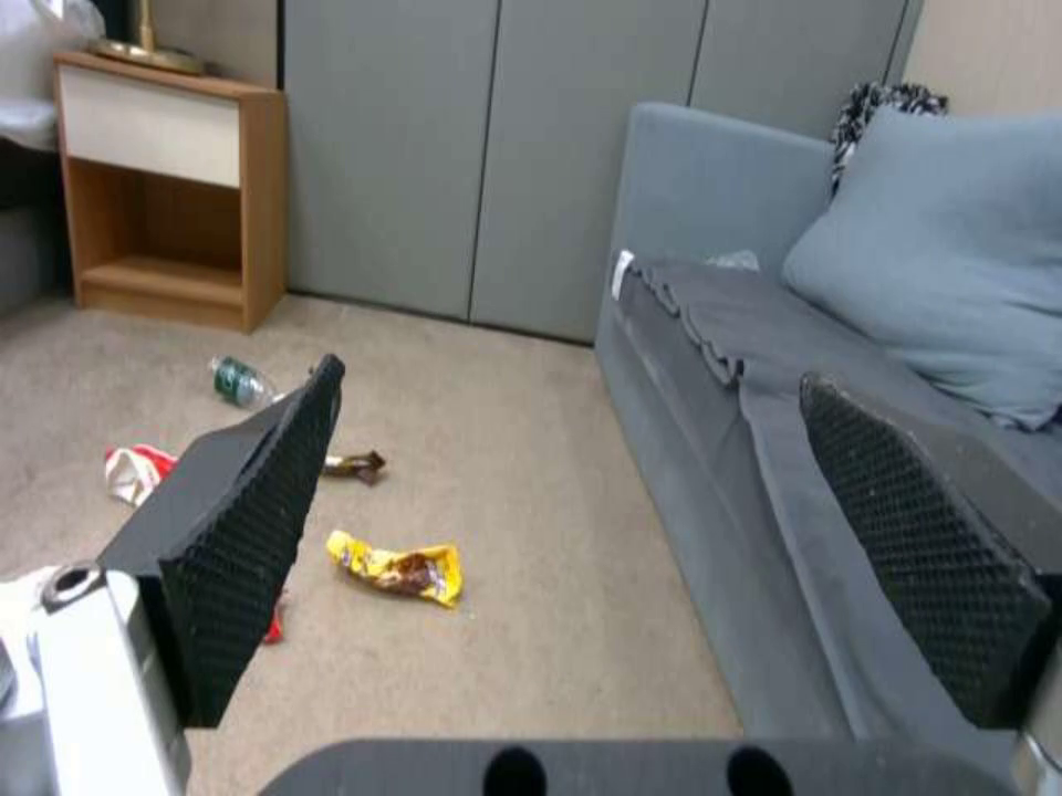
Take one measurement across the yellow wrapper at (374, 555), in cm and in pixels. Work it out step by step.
Physical size ≈ 19.2 cm
Opposite edges: (326, 543), (462, 579)
Size in the image = sqrt((462 - 326)^2 + (579 - 543)^2) = 141 px
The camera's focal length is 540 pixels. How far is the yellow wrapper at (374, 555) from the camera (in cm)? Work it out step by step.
Depth = focal length * physical size / size in the image = 540 * 19.2 / 141 = 73.5 cm
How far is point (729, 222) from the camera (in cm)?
145.6
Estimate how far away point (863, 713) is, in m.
0.407
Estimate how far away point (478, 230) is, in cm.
162.3
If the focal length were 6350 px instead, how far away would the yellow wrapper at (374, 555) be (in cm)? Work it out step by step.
Depth = focal length * physical size / size in the image = 6350 * 19.2 / 141 = 864.7 cm
